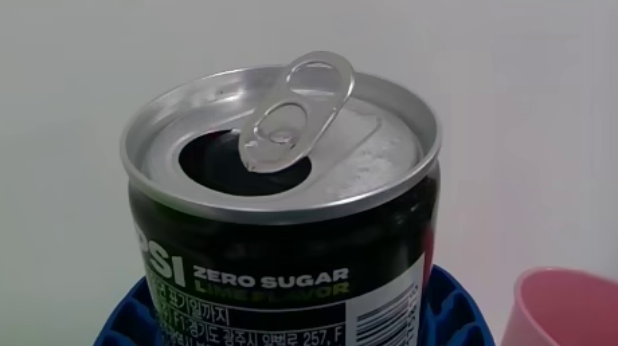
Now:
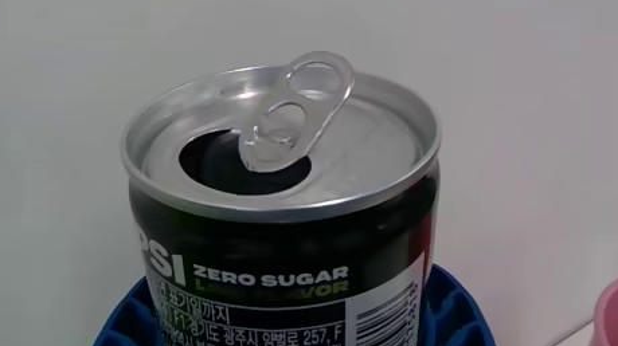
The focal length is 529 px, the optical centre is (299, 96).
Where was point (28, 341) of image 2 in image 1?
[127, 242]
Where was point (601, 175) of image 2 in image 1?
[530, 203]
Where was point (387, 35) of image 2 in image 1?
[382, 66]
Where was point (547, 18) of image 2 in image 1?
[490, 71]
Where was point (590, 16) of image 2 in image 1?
[521, 75]
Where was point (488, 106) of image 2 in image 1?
[446, 130]
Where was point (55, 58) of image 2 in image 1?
[186, 48]
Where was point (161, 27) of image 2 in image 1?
[248, 38]
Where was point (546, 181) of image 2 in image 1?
[487, 200]
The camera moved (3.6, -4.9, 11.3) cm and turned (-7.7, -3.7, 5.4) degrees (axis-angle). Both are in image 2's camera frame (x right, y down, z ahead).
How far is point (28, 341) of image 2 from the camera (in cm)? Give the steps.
Same point in image 1: (127, 242)
Lens distortion: small
Corrected for the turn = (127, 242) rotated by (7.7, 3.7, -5.4) degrees = (179, 179)
Shift in y = 179 - 341 = -162 px
Pixels from centre = 179 - 96 = 83 px
Depth = (focal length * move down - pixels from centre * move ahead) / shift = (529 * (-4.9) - 83 * 11.3) / (-162) = (-2592.1 - 937.9) / (-162) = -3530 / (-162) = 21.8 cm
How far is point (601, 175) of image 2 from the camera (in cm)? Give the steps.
Same point in image 1: (530, 203)
Lens distortion: small
Corrected for the turn = (530, 203) rotated by (7.7, 3.7, -5.4) degrees = (574, 109)
Shift in y = 109 - 175 = -66 px
Pixels from centre = 109 - 96 = 13 px
Depth = (focal length * move down - pixels from centre * move ahead) / shift = (529 * (-4.9) - 13 * 11.3) / (-66) = (-2592.1 - 146.9) / (-66) = -2739 / (-66) = 41.5 cm
